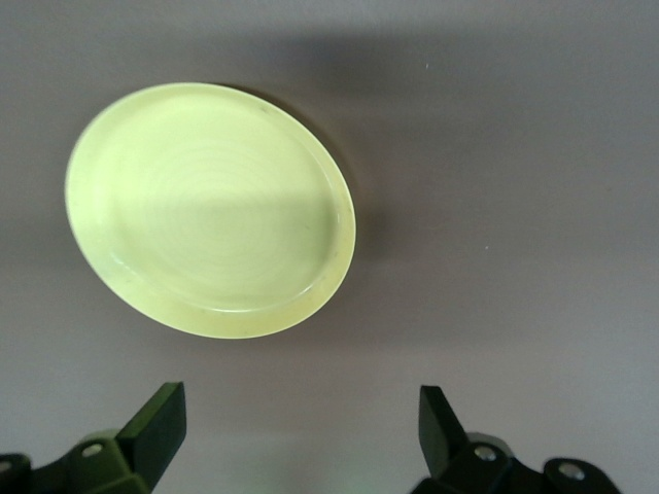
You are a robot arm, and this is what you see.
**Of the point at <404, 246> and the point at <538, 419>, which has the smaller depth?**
The point at <404, 246>

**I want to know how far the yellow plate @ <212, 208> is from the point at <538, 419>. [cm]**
35.9 cm

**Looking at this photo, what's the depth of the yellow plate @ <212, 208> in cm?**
27.1 cm

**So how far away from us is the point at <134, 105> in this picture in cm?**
23.4 cm

